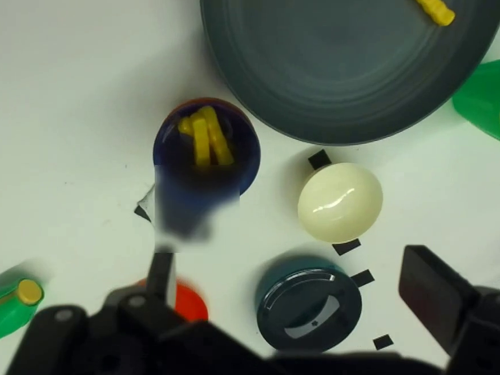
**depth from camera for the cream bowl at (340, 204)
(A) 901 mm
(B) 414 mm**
B

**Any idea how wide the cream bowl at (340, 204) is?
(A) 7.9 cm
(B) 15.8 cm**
A

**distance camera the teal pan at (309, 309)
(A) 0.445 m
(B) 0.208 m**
A

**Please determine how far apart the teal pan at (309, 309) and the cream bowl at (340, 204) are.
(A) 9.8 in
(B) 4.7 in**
B

